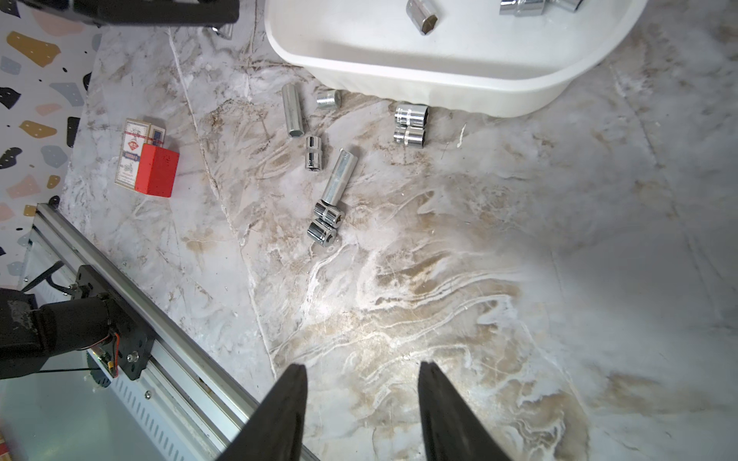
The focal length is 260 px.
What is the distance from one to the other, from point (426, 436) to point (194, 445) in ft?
1.20

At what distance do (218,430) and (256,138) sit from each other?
0.32 meters

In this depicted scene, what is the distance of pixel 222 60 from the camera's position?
32.6cm

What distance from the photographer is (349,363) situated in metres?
0.24

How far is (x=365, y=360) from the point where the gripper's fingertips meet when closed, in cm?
15.4

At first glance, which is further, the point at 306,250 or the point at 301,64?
the point at 306,250

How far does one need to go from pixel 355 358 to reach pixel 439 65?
254 millimetres

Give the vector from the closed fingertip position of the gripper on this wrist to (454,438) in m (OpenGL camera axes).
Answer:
(0.021, 0.004, 0.033)

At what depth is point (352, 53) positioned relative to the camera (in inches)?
9.95

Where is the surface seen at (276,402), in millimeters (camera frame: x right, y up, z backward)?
(-25, -46, -73)

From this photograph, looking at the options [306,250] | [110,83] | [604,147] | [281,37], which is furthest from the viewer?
[110,83]

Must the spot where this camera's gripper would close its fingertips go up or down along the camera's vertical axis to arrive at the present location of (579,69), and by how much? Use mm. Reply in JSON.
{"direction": "up", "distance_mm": 126}

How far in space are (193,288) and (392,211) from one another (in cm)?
27.2

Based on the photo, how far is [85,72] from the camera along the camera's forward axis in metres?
0.48

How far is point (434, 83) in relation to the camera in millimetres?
162

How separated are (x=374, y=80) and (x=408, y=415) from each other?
25.3 cm

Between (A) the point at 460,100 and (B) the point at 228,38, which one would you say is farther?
(B) the point at 228,38

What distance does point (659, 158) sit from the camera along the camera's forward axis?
16.7cm

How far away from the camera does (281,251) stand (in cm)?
27.8

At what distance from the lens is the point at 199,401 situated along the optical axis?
31.3cm

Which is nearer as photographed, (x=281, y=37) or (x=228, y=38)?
(x=281, y=37)

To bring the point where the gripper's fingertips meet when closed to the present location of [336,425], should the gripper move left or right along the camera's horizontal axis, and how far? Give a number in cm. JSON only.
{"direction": "left", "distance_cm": 2.7}

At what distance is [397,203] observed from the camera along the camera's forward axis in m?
0.23

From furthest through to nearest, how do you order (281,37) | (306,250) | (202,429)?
1. (202,429)
2. (306,250)
3. (281,37)

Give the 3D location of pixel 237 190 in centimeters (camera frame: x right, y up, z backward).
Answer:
(-14.9, 4.3, -30.6)

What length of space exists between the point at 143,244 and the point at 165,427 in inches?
8.97

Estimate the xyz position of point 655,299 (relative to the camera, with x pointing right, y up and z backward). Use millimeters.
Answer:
(187, -42, -165)
